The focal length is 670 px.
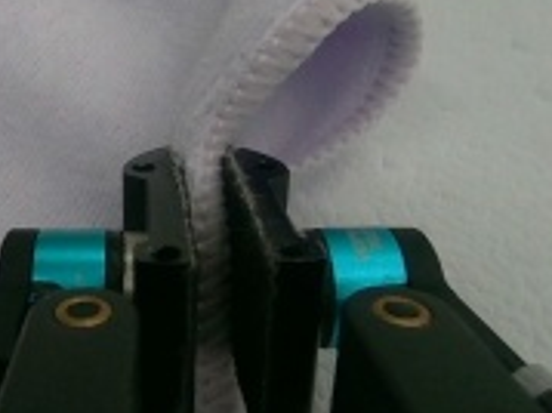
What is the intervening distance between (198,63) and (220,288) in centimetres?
4.3

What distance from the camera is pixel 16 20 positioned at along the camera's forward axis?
0.135 m

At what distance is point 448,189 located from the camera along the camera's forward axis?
12.2cm

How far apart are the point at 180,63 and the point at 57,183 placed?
0.034 meters

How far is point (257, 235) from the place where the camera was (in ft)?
0.264

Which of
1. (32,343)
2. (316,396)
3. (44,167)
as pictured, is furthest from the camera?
(44,167)

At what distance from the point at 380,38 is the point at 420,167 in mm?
27

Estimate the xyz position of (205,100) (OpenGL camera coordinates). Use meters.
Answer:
(-0.011, 0.016, -0.098)

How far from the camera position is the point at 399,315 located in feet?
0.240

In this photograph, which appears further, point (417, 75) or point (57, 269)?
point (417, 75)

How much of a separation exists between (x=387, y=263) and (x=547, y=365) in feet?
0.141

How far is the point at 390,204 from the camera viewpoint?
0.120 metres

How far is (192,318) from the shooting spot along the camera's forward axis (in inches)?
3.01

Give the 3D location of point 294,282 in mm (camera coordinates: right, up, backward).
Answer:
(2, -8, -75)

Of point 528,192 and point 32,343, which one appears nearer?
point 32,343

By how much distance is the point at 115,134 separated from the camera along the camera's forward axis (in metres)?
0.119

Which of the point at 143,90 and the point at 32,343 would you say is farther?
the point at 143,90

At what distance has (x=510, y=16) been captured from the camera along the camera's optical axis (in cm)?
14.1

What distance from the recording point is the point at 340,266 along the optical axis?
79 mm

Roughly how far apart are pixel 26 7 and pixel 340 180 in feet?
0.256

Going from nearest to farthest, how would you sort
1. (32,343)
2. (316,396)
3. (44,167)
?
(32,343) < (316,396) < (44,167)

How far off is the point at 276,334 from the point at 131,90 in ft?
0.227

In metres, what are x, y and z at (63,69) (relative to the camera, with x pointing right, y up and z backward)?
(-0.043, 0.028, -0.129)
